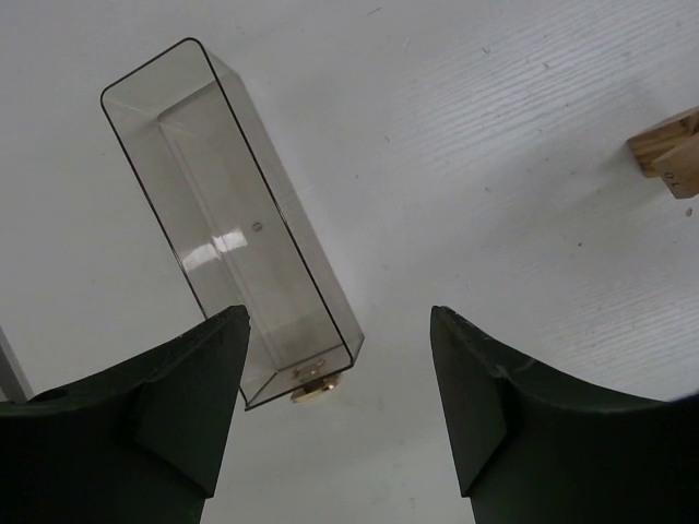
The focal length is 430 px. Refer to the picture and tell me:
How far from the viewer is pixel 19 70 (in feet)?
1.108

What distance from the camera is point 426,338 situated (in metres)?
0.316

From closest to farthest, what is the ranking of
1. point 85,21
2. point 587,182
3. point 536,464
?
point 536,464 → point 587,182 → point 85,21

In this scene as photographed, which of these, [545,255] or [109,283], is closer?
[545,255]

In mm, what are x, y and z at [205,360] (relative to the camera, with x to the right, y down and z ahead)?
(-37, 23, 108)

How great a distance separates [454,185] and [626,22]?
5.82 inches

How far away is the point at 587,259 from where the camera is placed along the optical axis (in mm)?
293

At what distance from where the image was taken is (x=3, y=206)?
1.161 feet

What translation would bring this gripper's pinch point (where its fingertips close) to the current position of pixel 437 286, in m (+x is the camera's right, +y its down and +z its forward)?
(0.067, -0.003, 0.161)

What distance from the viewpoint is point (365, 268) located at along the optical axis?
12.47 inches

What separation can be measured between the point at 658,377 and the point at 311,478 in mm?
267

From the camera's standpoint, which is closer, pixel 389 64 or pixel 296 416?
pixel 389 64

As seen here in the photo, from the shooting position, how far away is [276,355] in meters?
0.334

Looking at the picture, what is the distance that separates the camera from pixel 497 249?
0.301 metres

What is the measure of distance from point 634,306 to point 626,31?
0.182 m

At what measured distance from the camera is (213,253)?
0.326m

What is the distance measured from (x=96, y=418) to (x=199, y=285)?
0.753 feet

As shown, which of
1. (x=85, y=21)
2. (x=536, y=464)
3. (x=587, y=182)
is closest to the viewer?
(x=536, y=464)

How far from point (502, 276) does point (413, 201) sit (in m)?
0.083

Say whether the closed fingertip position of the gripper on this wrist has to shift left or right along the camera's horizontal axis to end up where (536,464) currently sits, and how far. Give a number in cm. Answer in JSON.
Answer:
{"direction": "right", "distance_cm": 3.3}

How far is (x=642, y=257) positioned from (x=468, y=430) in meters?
0.258

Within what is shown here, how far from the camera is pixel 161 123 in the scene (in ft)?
1.072

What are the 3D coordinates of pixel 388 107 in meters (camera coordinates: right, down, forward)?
(0.025, -0.113, 0.301)

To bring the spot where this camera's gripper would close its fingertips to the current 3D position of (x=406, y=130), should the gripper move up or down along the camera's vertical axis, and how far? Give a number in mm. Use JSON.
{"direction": "up", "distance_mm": 113}

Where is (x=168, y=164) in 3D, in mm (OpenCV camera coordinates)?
(-140, -79, 324)

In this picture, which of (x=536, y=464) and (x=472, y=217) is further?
(x=472, y=217)

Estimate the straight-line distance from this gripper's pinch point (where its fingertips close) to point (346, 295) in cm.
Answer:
17.2
